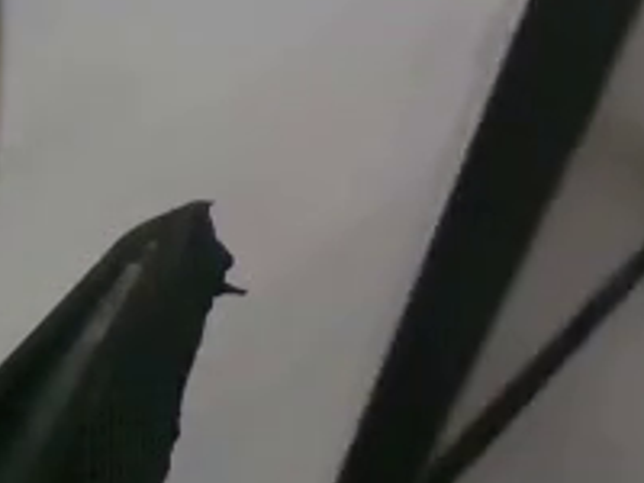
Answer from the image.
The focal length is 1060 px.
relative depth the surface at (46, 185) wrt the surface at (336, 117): -135 millimetres
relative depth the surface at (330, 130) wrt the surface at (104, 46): 139 millimetres
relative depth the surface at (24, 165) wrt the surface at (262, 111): -92 millimetres
